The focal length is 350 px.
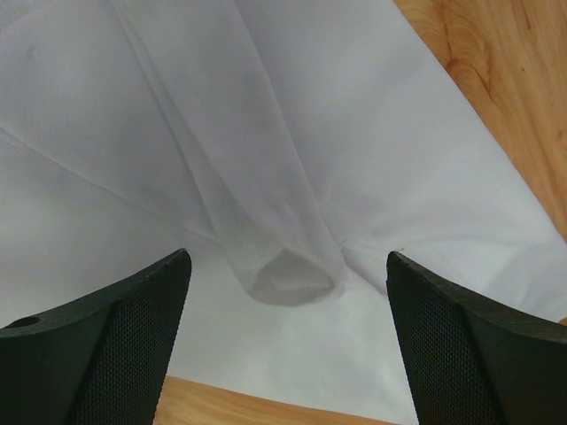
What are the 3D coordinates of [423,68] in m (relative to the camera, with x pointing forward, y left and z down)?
(0.191, -0.075, -0.082)

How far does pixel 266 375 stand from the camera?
230mm

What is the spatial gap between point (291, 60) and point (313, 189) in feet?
0.22

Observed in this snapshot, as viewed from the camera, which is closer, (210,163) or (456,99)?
(210,163)

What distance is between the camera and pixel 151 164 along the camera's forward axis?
5.87 inches

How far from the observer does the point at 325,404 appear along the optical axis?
0.889ft

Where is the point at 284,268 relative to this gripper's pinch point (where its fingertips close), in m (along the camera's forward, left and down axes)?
(0.048, 0.002, 0.010)

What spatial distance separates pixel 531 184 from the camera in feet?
0.92

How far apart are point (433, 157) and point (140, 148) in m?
0.17

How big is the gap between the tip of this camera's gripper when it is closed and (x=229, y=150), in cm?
5.9

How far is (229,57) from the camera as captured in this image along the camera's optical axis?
14.6cm

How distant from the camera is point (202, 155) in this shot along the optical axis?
157 mm

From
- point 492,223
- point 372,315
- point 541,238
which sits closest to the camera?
point 372,315

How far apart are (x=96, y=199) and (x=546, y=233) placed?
36.8 cm

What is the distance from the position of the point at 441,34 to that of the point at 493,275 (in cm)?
21.9

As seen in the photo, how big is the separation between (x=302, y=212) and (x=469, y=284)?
0.19 metres

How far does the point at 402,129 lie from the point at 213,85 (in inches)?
4.41

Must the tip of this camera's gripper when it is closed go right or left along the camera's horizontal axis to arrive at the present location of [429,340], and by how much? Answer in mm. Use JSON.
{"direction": "right", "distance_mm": 43}

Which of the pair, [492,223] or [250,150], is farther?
[492,223]

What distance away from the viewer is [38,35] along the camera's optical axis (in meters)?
0.12

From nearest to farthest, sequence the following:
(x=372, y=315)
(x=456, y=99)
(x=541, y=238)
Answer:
1. (x=456, y=99)
2. (x=372, y=315)
3. (x=541, y=238)

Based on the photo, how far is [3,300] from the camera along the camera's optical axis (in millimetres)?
144

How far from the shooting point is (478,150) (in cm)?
23.5

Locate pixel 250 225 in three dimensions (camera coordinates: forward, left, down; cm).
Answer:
(17.8, 2.0, 0.5)

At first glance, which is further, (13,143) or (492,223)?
(492,223)

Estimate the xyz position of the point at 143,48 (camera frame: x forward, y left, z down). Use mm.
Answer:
(132, 56, -64)

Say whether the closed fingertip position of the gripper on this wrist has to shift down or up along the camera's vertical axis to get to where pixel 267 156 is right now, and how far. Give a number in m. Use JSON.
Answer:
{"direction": "up", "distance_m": 0.049}
